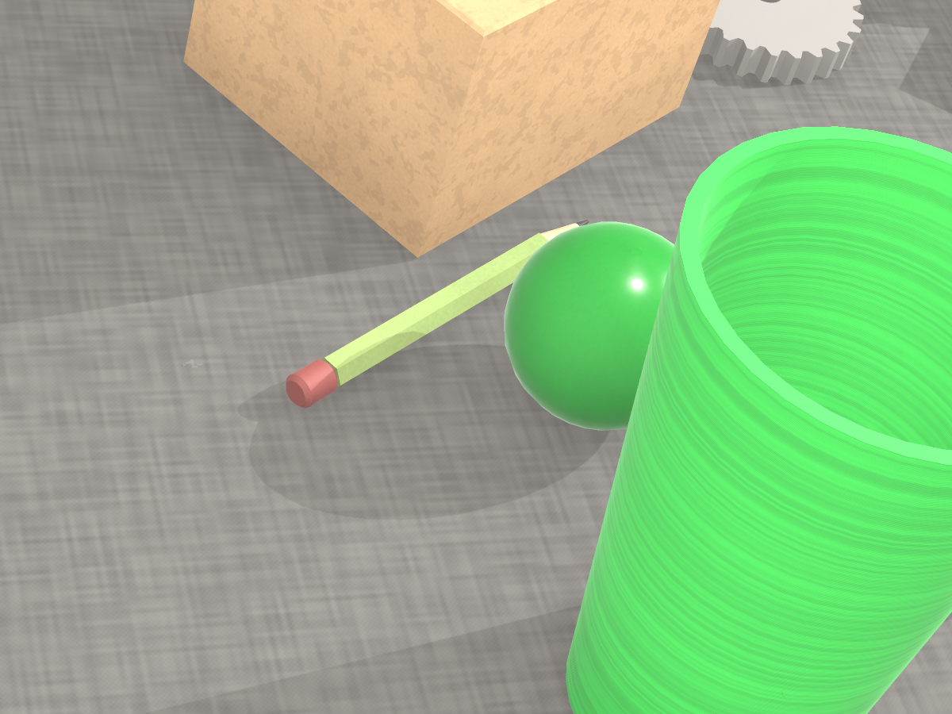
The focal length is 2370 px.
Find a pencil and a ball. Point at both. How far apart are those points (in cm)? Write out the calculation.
Pencil: pixel (412, 323), depth ≈ 49.5 cm
Ball: pixel (587, 320), depth ≈ 46.6 cm
Gap in the image plane ≈ 3.5 cm
Depth gap = 49.5 − 46.6 = 2.9 cm
Distance = √(gap in the image plane² + depth gap²) = √(3.5² + 2.9²) = 4.5 cm
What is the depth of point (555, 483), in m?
0.48
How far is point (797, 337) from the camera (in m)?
0.43
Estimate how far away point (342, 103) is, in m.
0.51
